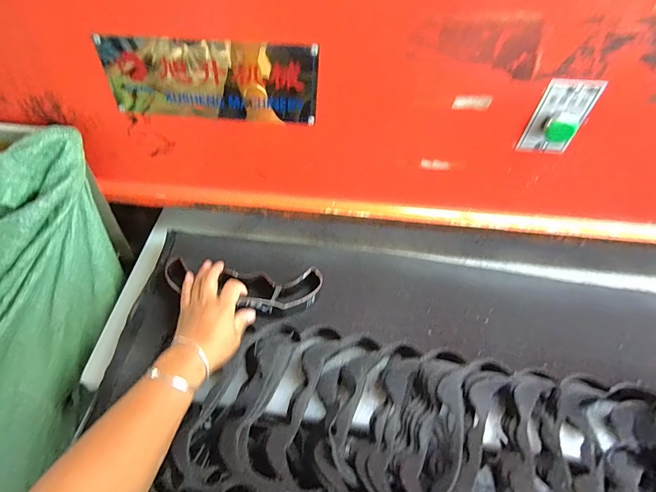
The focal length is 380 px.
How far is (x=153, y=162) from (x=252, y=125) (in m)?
0.185

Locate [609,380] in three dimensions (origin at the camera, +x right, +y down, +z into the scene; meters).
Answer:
(0.352, 0.170, 0.530)

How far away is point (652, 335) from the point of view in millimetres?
592

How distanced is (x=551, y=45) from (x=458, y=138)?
13.4 cm

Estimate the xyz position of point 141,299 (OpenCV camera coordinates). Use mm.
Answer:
(-286, 81, 557)

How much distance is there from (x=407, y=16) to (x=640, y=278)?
579mm

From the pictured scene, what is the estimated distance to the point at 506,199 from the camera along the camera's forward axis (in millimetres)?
613

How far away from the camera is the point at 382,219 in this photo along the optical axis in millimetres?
624

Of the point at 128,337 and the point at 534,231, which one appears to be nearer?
the point at 128,337

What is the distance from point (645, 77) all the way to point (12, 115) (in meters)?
0.818

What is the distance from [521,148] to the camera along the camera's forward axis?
537 millimetres

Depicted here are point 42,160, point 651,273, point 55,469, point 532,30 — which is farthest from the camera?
point 651,273

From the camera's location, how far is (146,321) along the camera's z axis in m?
0.525

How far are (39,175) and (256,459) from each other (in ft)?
1.540

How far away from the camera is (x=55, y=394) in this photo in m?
0.528

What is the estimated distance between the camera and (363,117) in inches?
20.35

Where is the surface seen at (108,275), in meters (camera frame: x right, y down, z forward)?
(-0.364, 0.049, 0.597)

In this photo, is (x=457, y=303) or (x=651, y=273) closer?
(x=457, y=303)

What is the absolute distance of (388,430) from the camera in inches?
18.98

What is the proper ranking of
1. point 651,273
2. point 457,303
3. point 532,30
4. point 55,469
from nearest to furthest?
point 55,469 < point 532,30 < point 457,303 < point 651,273

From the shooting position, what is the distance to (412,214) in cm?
62.4

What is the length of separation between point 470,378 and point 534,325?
0.138 meters

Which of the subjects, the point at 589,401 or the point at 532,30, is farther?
the point at 589,401
